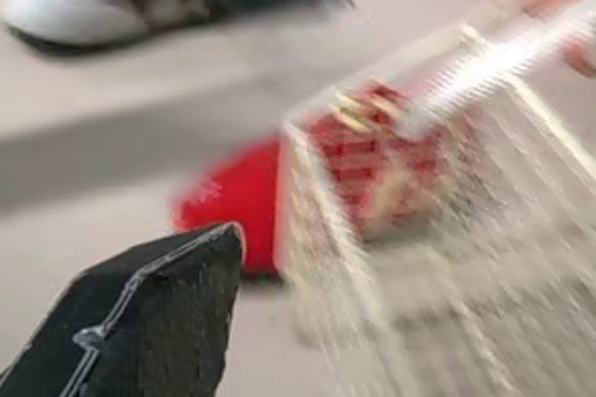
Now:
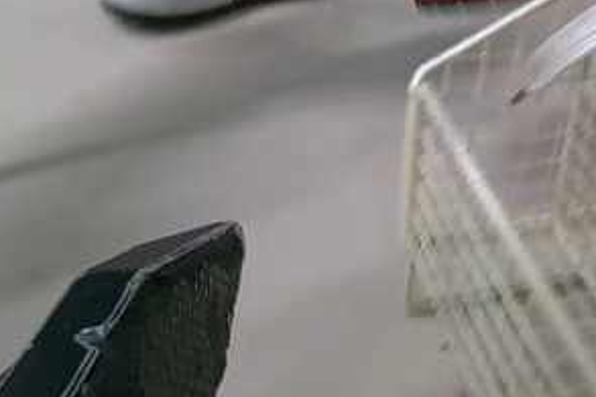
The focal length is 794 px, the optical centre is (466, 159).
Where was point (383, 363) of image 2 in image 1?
[265, 391]
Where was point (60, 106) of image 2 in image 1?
out of view
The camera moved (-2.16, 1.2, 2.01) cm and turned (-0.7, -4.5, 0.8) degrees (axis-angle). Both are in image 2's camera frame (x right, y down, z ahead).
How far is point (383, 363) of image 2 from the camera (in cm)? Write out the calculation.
Same point in image 1: (265, 391)
Lens distortion: small
With the camera's turn undone = (265, 391) rotated by (0.7, 4.5, -0.8) degrees = (334, 379)
Parallax in x = 334 − 383 = -49 px
Pixels from centre = 334 − 466 = -132 px
Depth = (focal length × move right − pixels from centre × move ahead) / parallax = (794 × (-2.16) − (-132) × 2.01) / (-49) = (-1715.04 − (-265.32)) / (-49) = -1449.72 / (-49) = 29.6 cm
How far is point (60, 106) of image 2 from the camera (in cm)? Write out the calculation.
Same point in image 1: out of view, so can't triangulate
Depth by eye ≈ 40.0 cm
